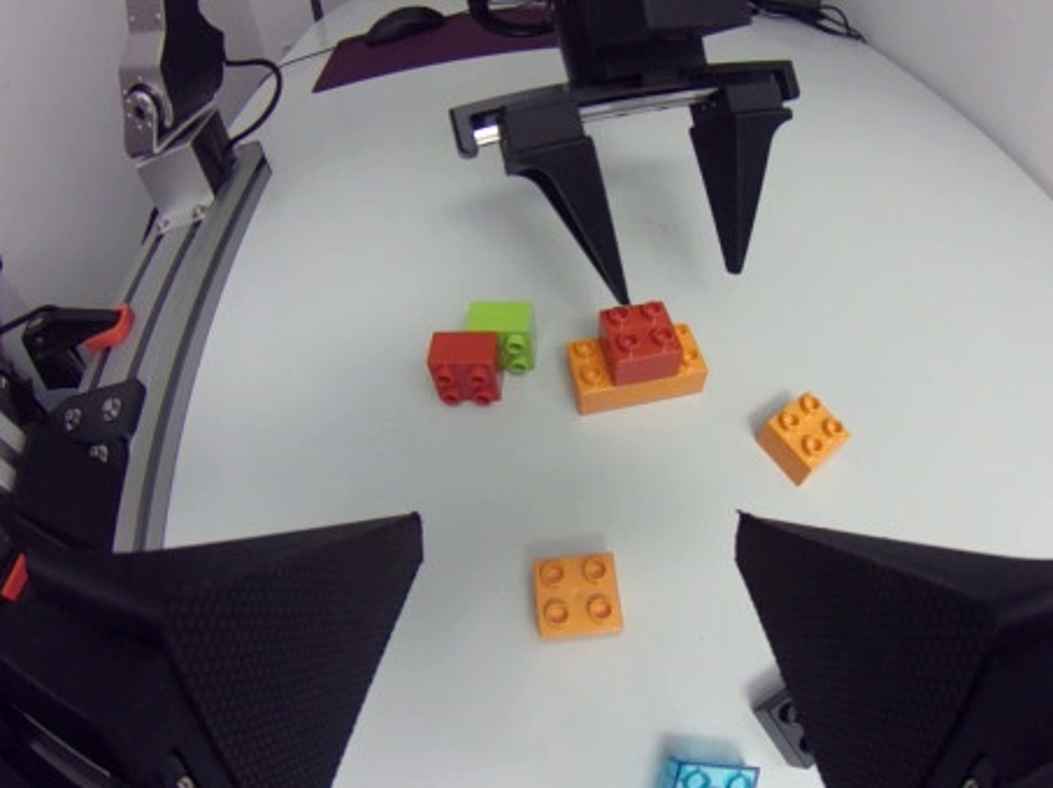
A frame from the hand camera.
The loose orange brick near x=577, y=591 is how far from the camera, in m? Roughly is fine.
0.19 m
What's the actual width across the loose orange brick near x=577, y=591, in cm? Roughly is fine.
3 cm
